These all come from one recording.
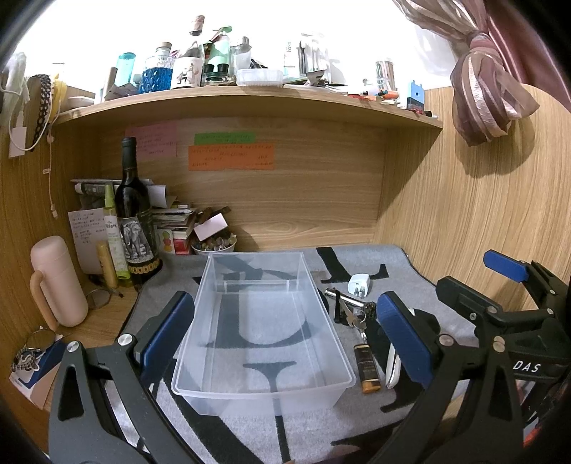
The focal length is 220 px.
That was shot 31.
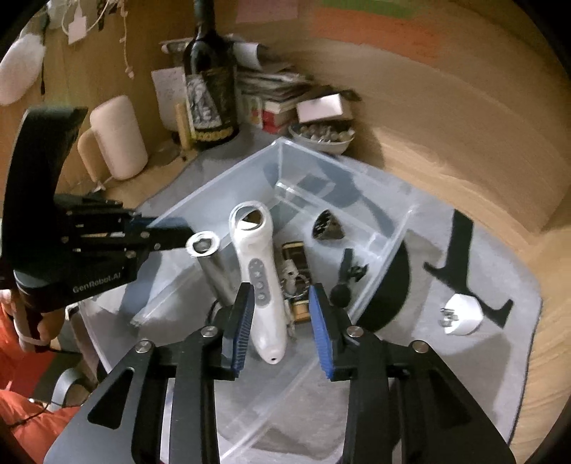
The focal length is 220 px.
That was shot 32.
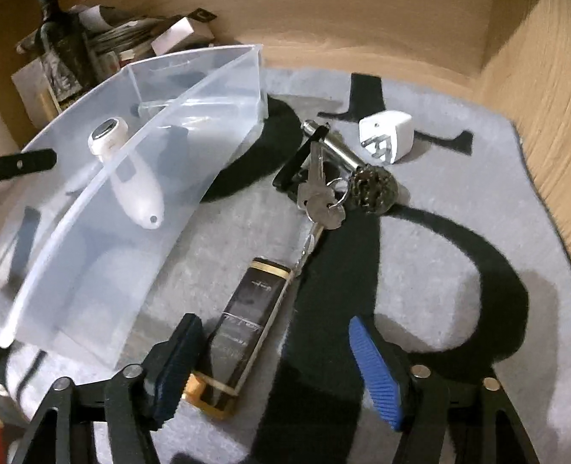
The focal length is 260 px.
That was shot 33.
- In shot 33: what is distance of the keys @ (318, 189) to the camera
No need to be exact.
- 0.17 m
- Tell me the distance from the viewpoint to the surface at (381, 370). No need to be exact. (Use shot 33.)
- 0.07 m
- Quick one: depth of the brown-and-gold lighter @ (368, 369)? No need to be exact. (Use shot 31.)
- 0.22 m
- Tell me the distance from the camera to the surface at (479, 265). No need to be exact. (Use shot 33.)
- 0.13 m
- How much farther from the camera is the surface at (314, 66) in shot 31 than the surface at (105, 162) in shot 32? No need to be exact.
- 0.10 m
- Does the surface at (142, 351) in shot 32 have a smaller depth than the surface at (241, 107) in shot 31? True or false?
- true
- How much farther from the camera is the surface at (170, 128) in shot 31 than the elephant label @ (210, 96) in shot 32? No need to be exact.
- 0.18 m
